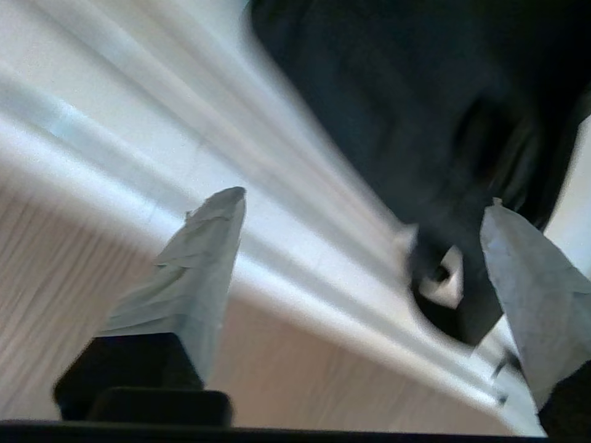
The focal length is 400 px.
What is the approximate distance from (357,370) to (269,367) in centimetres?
16.5

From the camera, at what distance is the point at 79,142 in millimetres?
219

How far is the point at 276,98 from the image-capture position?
0.256 m

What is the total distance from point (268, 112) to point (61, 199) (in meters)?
0.156

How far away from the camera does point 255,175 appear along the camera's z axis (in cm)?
27.5

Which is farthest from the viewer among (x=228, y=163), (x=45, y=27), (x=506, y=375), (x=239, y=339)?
(x=506, y=375)

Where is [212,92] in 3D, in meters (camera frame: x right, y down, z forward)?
(-0.048, -0.075, 0.237)

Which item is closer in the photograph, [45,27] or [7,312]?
[45,27]

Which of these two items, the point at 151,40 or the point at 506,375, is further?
the point at 506,375

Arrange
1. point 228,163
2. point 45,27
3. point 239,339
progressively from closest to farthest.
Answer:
point 45,27 < point 228,163 < point 239,339

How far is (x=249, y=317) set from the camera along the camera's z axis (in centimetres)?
42.3

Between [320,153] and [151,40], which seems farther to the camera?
[320,153]

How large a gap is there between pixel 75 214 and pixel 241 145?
0.440 feet

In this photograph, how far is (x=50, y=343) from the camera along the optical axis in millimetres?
330

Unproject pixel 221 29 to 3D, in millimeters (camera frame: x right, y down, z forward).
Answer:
(-40, -105, 224)

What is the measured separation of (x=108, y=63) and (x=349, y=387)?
0.526 m

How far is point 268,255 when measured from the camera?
1.022ft

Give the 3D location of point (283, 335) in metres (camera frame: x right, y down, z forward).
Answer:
(-0.013, 0.132, 0.463)

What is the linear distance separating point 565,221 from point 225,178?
513mm

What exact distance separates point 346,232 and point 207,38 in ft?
0.604

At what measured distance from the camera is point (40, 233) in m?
0.291

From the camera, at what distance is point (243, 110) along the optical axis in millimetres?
251

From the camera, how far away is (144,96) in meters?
0.221
